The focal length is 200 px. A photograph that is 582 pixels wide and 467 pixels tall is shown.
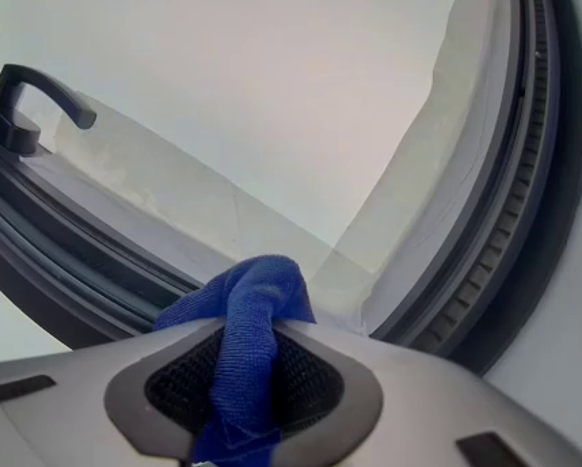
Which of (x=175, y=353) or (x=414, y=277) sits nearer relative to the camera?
(x=175, y=353)

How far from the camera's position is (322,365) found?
71 millimetres

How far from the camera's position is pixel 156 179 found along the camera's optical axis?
127 millimetres

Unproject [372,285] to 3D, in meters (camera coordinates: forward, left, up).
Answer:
(0.192, -0.077, -0.049)

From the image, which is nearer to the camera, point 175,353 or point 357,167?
point 175,353

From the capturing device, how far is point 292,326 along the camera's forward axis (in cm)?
9.9

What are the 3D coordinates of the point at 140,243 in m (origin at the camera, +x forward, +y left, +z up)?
(0.107, 0.094, -0.008)

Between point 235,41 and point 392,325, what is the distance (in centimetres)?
25.0

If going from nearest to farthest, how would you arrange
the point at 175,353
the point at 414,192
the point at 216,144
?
the point at 175,353, the point at 216,144, the point at 414,192

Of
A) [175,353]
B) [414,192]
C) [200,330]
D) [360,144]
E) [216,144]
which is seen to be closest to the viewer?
[175,353]

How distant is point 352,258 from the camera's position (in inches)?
7.30

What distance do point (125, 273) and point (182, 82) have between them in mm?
135

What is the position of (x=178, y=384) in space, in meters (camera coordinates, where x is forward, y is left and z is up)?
(0.059, 0.039, -0.058)

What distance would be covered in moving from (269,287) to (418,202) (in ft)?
0.522

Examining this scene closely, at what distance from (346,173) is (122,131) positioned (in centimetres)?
17.7

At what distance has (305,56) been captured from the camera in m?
0.124

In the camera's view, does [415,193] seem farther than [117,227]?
Yes

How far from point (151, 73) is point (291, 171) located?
0.129 meters

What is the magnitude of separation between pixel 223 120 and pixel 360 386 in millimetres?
160

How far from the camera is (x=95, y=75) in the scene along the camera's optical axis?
0.283 ft

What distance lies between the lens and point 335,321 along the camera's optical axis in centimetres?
18.0

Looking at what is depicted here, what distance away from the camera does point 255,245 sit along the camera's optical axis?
0.531 feet

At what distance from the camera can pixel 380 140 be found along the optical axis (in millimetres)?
158
